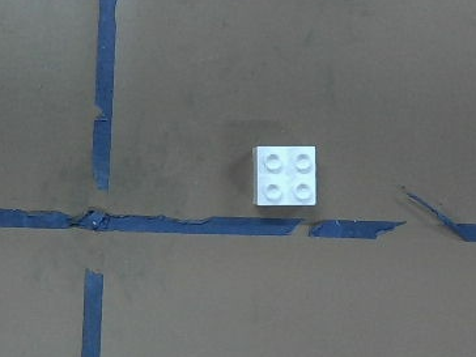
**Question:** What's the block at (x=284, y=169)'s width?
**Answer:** 33 mm or so.

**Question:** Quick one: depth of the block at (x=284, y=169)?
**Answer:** Maybe 324 mm.

